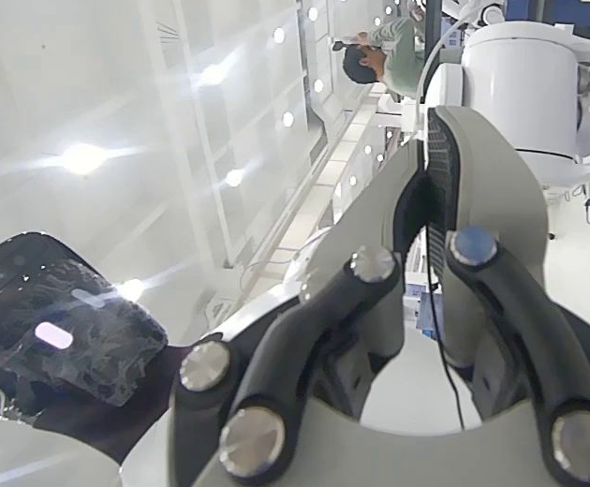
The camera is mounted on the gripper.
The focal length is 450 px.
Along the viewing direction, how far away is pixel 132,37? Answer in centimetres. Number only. 418.4
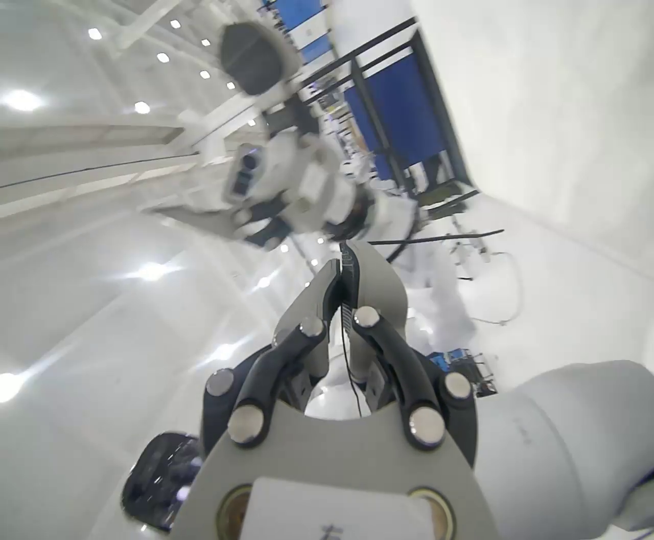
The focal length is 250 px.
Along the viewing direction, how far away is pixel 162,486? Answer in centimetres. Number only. 36.3
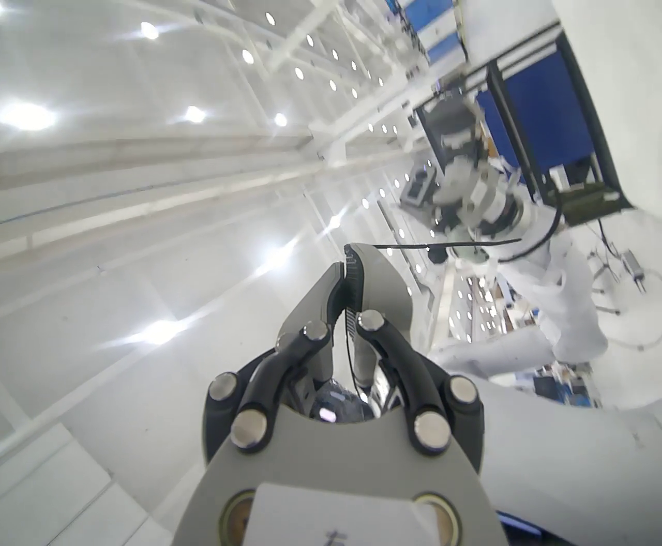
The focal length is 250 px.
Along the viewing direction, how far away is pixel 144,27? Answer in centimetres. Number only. 272.5
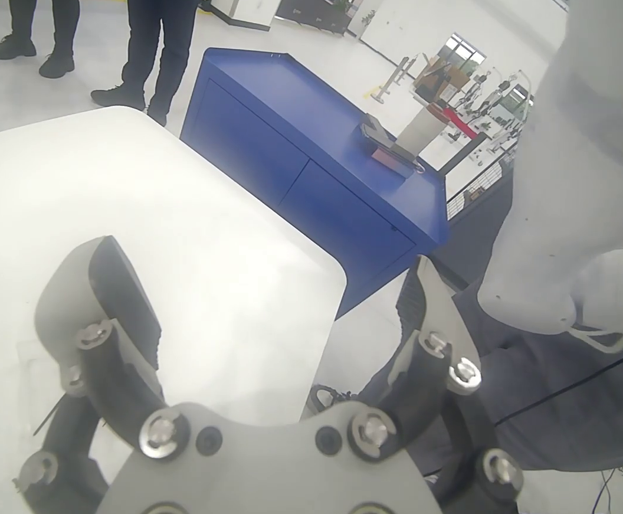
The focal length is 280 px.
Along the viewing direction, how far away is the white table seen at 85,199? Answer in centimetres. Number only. 36.7
